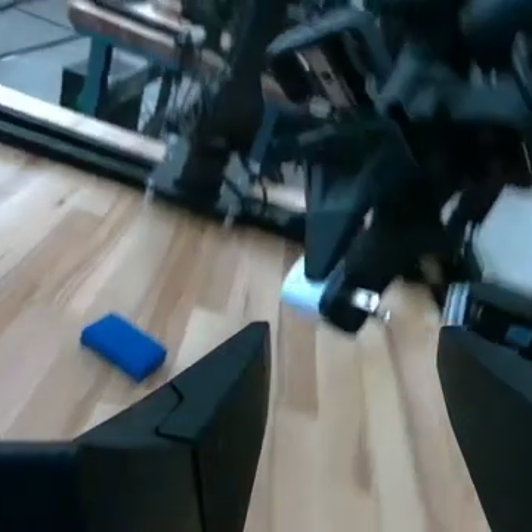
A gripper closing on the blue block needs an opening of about 0.032 m.
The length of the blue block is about 0.064 m.
